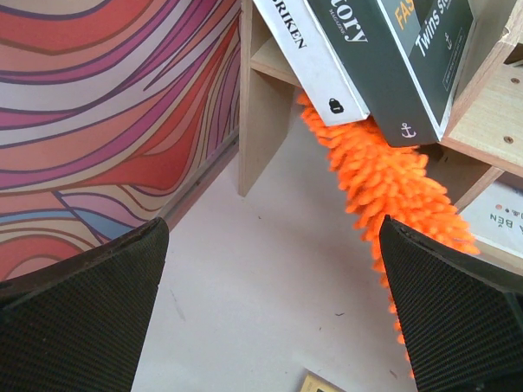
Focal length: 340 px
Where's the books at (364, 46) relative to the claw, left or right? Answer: right
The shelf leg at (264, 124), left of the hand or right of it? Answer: left
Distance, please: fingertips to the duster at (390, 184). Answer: 15.2 cm
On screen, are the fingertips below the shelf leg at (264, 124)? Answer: yes
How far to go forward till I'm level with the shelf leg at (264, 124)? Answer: 27.1 cm
